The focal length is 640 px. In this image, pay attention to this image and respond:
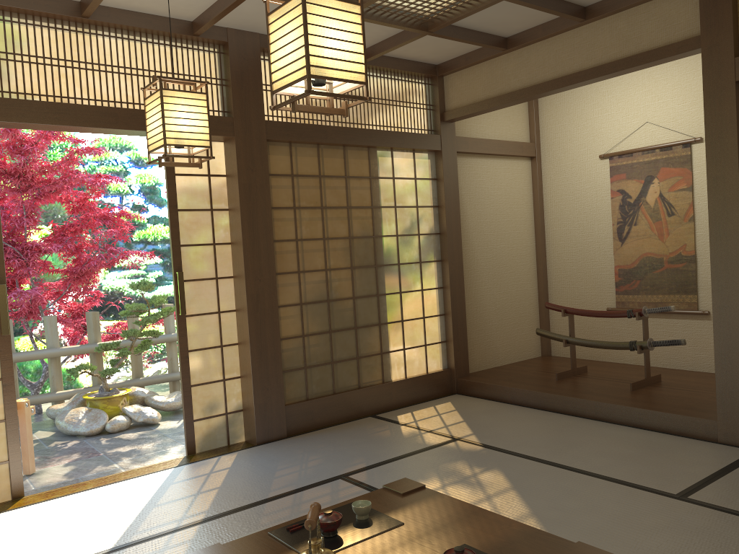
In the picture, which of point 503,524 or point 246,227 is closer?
point 503,524

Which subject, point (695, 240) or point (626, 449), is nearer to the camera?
point (626, 449)

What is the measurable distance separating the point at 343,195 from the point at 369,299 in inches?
35.4

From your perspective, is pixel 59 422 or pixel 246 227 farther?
pixel 59 422

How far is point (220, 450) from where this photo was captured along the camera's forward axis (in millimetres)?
4587

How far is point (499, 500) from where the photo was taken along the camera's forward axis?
335cm

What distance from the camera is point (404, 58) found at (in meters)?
5.53

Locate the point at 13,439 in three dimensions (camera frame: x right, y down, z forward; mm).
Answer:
(-2147, 981, 3858)

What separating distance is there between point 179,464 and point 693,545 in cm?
311

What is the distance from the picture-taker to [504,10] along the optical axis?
4.54 metres

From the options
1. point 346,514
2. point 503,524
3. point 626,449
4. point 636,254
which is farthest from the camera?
point 636,254

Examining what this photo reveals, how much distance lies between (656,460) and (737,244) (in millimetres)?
1394

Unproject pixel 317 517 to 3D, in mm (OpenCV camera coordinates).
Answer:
(-143, 658, 1750)

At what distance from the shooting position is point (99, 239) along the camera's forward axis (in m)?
6.94

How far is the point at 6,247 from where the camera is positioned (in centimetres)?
637

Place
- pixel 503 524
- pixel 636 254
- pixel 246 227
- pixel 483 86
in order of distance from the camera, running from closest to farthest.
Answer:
pixel 503 524 < pixel 246 227 < pixel 483 86 < pixel 636 254

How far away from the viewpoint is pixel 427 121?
582 cm

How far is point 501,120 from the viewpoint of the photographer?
6414mm

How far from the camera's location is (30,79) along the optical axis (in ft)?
12.6

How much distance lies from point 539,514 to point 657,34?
3.17m

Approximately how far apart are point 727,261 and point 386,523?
284 cm

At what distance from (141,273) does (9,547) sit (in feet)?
25.0

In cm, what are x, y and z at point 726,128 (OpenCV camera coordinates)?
(216, -90, 388)
